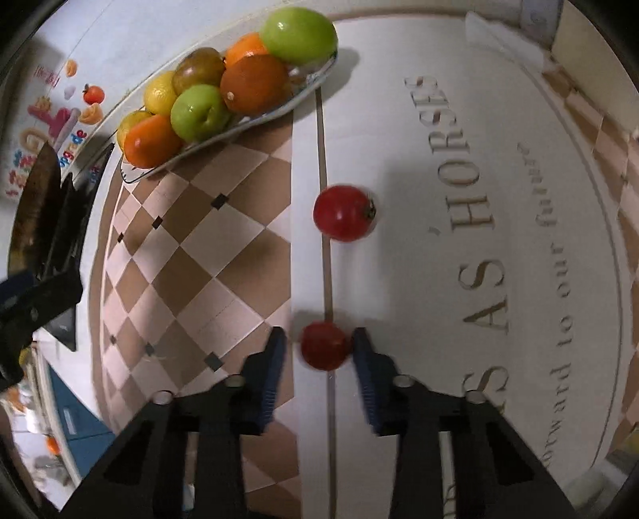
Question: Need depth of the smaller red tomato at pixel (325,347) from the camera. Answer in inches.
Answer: around 4.6 inches

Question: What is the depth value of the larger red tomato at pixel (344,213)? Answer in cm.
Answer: around 12.0 centimetres

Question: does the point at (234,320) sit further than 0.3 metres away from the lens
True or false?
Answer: false

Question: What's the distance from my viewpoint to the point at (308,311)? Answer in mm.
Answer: around 141 millimetres

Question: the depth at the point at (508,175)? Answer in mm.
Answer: around 116 millimetres

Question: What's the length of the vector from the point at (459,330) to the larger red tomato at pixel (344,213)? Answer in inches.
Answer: around 3.5 inches

